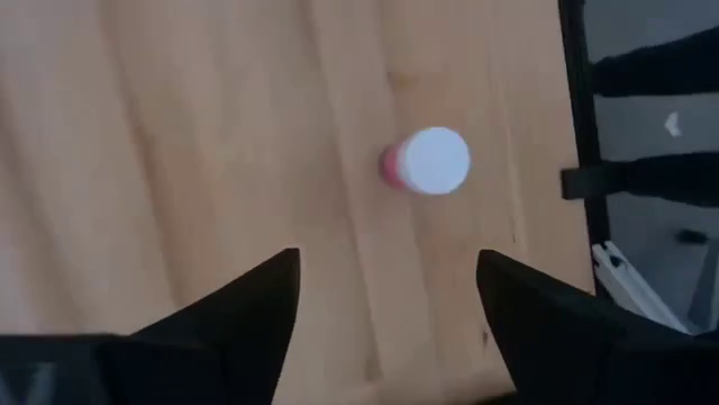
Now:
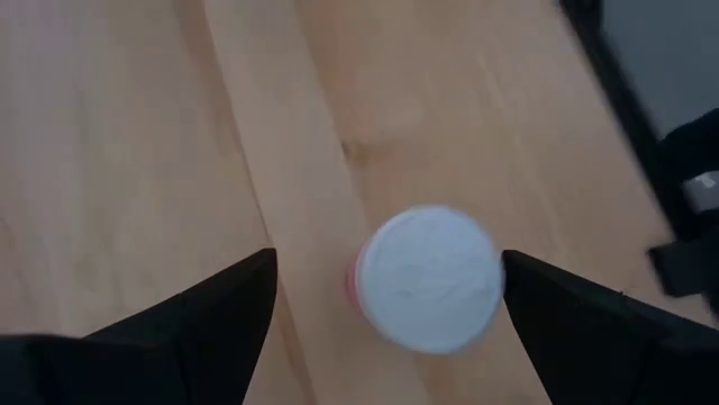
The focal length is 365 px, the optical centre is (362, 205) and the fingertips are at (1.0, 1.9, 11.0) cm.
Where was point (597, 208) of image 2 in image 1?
[536, 140]
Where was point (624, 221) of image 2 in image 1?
[551, 150]
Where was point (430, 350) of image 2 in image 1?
[433, 192]
